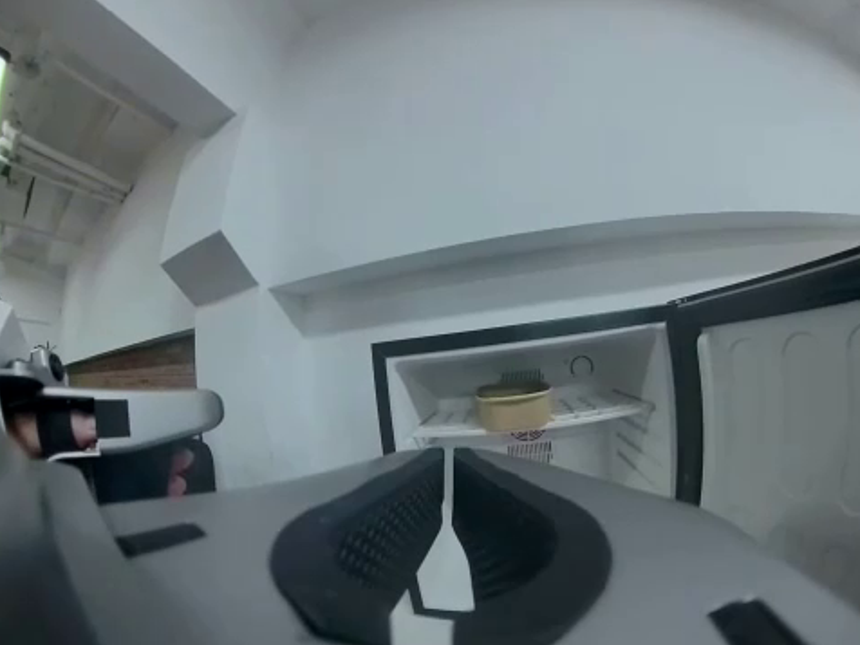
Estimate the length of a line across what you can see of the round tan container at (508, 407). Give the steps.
Physical size ≈ 10.1 cm
Edge pixels: (478, 408), (550, 405)
Apparent size = √((550 − 478)² + (408 − 405)²) = 72 px
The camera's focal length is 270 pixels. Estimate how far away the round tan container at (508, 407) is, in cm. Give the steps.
Depth = focal length × physical size ÷ apparent size = 270 × 10.1 ÷ 72 = 37.9 cm
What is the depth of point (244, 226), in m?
0.678
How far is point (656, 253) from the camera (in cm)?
69.1
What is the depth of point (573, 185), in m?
0.607
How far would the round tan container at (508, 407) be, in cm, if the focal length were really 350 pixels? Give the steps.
Depth = focal length × physical size ÷ apparent size = 350 × 10.1 ÷ 72 = 49.1 cm
